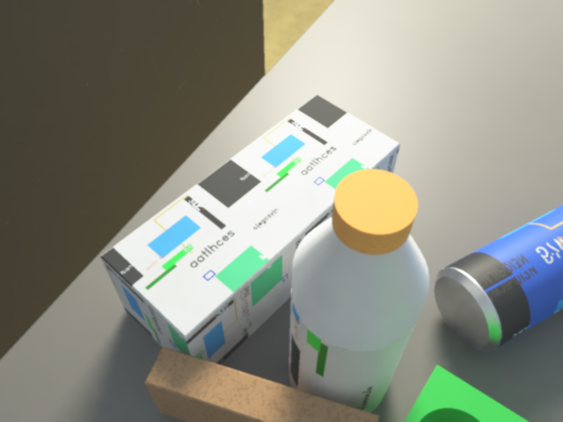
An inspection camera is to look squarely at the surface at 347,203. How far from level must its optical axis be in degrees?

Around 90°

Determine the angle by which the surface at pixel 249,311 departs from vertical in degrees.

Around 0°

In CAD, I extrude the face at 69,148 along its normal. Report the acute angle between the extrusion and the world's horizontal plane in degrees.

Around 0°

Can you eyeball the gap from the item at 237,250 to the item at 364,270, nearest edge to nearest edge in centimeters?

Around 2.4 cm

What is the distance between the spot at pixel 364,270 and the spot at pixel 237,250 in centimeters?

Around 10.9 cm

